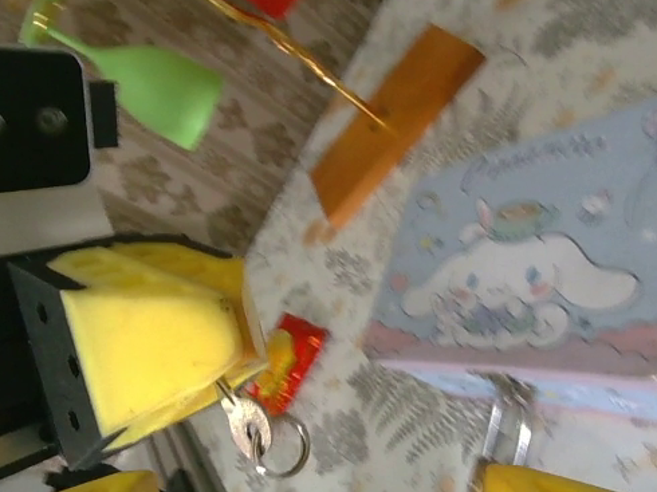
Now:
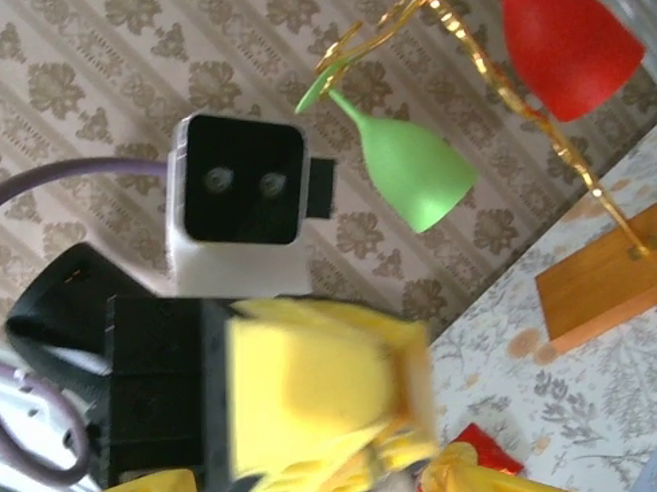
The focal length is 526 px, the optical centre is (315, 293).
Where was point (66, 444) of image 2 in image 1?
out of view
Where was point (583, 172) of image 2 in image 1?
[312, 64]
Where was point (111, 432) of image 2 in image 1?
moved
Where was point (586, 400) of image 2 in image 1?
[362, 257]
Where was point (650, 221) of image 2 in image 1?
[381, 97]
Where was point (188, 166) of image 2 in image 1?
moved
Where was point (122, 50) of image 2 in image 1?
out of view
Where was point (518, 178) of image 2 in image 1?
[278, 91]
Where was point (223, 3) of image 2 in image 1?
out of view
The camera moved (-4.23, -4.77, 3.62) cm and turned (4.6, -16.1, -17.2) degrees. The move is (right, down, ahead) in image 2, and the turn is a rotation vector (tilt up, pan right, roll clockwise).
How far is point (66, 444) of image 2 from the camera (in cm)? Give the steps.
Match in image 1: out of view, so can't triangulate
Estimated depth ≈ 28.9 cm
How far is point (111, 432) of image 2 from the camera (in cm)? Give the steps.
Match in image 1: it moved, so can't triangulate
Estimated depth ≈ 15.3 cm
